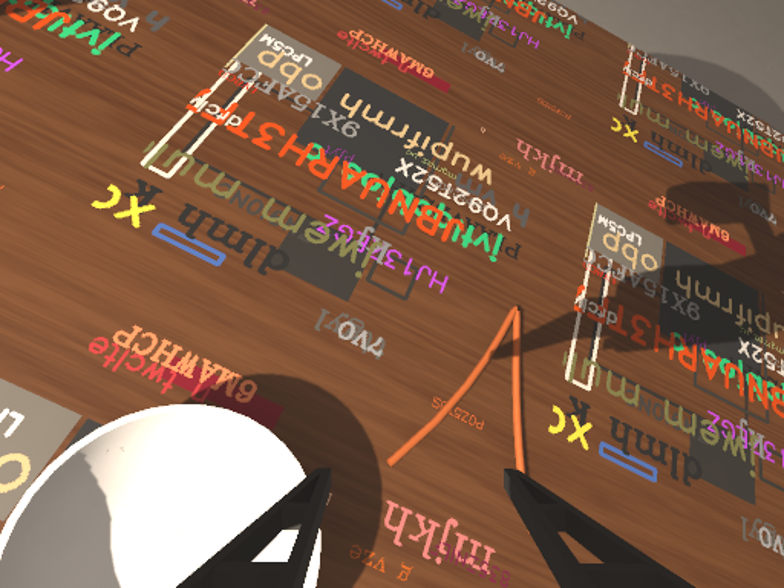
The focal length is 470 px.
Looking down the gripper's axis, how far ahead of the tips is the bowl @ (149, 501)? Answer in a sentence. Projected onto the approach axis, the distance from the fingertips to the bowl comes to 6.0 centimetres.
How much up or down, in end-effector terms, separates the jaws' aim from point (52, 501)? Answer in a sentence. In the wrist camera image, the vertical offset of point (52, 501) from the gripper's pointing line is 2.5 centimetres down.
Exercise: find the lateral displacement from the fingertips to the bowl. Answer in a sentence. In the left-right direction, the bowl is displaced from the claw by 11.5 centimetres left.
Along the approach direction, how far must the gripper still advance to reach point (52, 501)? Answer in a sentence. For the fingertips to be even with point (52, 501), the arm must advance 3.9 centimetres.
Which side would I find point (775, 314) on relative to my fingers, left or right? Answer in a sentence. Point (775, 314) lies to the gripper's right.
